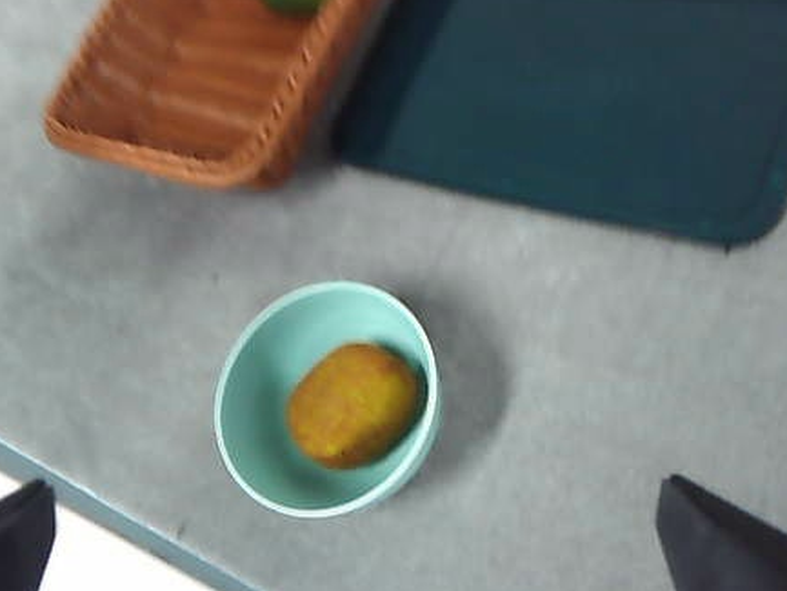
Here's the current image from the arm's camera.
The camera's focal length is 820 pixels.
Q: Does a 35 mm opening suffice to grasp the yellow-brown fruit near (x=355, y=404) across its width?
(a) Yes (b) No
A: (b) No
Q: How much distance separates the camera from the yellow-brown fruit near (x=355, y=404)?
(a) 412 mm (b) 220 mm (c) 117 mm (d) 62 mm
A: (a) 412 mm
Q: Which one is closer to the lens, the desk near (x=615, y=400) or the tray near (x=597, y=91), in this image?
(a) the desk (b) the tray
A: (a) the desk
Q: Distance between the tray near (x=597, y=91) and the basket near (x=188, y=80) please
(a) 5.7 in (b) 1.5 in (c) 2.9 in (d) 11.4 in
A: (d) 11.4 in
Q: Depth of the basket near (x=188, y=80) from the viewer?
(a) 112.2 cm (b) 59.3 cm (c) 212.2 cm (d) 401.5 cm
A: (b) 59.3 cm
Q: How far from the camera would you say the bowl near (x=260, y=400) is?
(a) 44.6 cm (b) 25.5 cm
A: (a) 44.6 cm
